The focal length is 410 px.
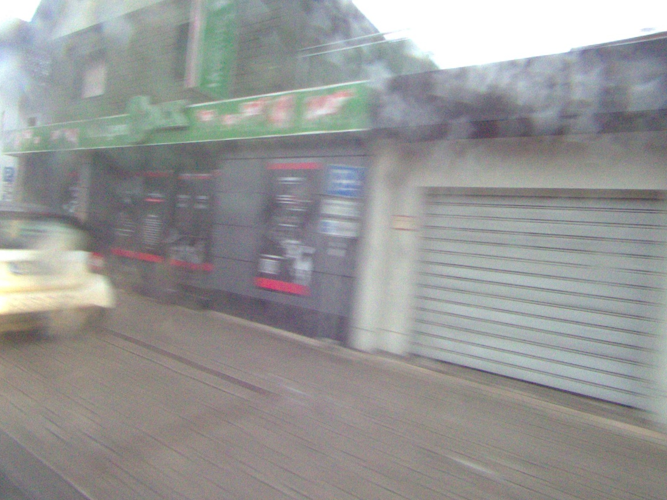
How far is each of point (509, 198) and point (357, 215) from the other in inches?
80.2

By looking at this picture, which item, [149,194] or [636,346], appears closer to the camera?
[636,346]

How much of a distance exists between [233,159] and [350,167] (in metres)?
2.72

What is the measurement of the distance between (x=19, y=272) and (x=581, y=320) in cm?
642

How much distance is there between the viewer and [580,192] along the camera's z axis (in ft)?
15.9

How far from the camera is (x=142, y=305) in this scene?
24.7 feet

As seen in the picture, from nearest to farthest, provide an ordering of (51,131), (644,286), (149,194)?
1. (644,286)
2. (149,194)
3. (51,131)

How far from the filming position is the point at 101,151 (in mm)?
9844

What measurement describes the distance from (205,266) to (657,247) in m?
7.59

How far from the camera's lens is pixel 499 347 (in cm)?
532

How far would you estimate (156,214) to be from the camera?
9765 millimetres

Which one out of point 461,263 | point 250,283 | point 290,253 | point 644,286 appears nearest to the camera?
point 644,286

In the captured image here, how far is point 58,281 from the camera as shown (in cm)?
491

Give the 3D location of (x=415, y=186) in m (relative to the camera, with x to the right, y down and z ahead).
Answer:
(1.18, -0.87, 5.84)

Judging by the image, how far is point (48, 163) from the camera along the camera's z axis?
12.8 m

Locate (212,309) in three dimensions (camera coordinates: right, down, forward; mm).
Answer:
(-2152, 1031, 7435)

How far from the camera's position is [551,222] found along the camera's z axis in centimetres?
511

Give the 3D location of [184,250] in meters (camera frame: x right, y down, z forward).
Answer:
(-3.29, 0.02, 9.29)

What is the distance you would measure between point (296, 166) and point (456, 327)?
345 centimetres

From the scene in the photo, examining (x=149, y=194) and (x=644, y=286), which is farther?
(x=149, y=194)

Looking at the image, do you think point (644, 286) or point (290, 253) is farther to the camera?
point (290, 253)

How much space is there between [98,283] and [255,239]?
2451 mm

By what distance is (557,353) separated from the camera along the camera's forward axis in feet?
16.3
